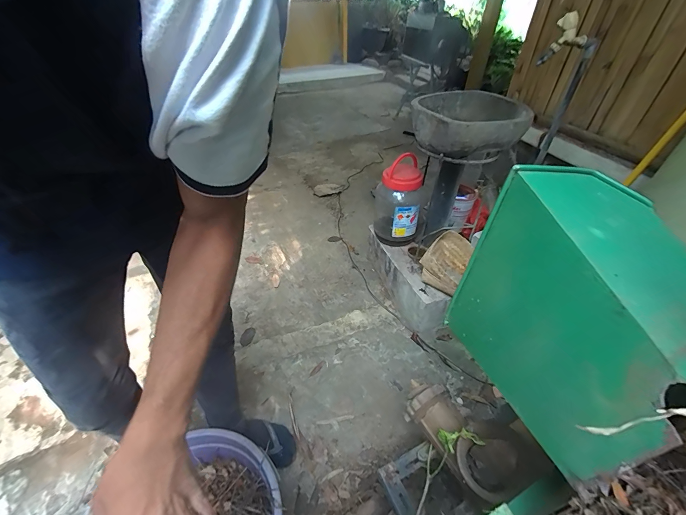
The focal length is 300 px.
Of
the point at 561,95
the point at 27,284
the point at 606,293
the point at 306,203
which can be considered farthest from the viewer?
the point at 306,203

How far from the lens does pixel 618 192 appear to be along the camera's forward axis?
34.5 cm

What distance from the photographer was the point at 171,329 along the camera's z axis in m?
0.345

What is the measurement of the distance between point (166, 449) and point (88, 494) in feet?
3.074

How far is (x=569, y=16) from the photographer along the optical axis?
3.107ft

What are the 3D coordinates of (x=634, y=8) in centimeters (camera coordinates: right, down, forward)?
(107.6, -91.7, 111.2)

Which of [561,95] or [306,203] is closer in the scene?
[561,95]

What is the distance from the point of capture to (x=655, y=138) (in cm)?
108.2

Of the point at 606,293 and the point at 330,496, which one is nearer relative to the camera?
the point at 606,293

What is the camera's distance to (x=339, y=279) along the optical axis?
5.328 ft

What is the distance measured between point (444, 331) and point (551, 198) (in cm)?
114.7

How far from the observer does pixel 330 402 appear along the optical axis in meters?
1.119

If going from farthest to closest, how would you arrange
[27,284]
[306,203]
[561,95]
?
1. [306,203]
2. [561,95]
3. [27,284]

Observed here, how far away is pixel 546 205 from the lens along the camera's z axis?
11.54 inches

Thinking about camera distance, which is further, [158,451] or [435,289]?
[435,289]

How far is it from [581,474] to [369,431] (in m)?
0.899

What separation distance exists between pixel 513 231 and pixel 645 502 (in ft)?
0.841

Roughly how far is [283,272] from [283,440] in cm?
86.6

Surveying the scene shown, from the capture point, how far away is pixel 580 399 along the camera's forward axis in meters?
0.259

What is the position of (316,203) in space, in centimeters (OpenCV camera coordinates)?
(-19.4, -40.4, 224.1)

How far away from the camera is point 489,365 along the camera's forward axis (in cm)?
37.4

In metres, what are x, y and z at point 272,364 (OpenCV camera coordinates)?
(-0.284, 0.435, 1.223)

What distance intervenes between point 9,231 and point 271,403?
951 millimetres
